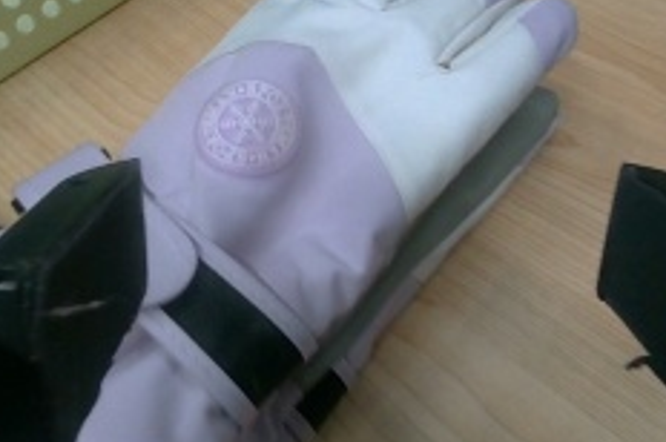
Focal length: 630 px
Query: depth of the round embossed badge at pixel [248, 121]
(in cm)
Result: 17.2 cm
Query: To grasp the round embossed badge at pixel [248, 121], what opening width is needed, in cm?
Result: 2.7 cm
